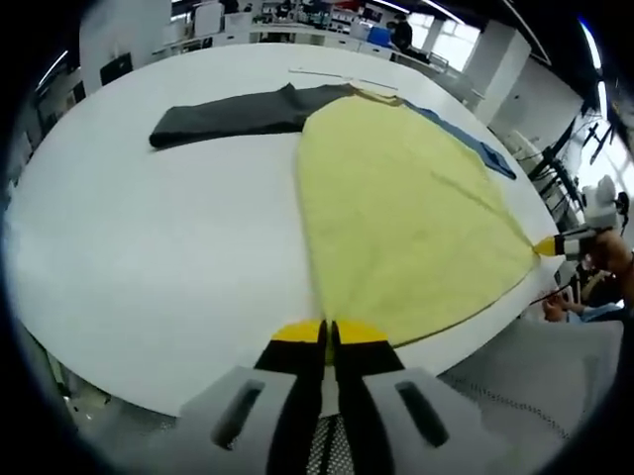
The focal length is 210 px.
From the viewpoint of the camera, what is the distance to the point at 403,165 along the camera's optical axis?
0.23 meters

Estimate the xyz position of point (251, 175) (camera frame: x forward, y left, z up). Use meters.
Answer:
(0.181, 0.070, 0.053)

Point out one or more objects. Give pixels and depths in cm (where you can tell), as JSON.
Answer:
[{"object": "blue sleeve", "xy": [466, 143]}, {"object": "grey sleeve", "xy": [228, 114], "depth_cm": 22.6}, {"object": "round white table", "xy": [149, 257], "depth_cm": 12.0}]

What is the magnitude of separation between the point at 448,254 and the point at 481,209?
12.5 cm

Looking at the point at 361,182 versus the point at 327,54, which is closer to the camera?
the point at 361,182

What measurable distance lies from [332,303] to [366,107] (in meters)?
0.31

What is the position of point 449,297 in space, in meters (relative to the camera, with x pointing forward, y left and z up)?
(0.149, -0.104, -0.055)

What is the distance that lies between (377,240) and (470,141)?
0.43 meters

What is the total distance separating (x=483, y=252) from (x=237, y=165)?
278 millimetres

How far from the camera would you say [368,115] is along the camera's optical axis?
281mm

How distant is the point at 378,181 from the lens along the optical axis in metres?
0.20

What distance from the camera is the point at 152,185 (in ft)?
0.50

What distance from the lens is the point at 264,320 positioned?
4.77 inches

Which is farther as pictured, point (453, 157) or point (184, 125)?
point (453, 157)

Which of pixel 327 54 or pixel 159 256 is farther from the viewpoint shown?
pixel 327 54

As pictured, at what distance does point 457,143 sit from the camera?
31.5 cm

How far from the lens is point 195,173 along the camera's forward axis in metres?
0.17

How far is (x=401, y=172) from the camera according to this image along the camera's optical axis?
21.7 centimetres
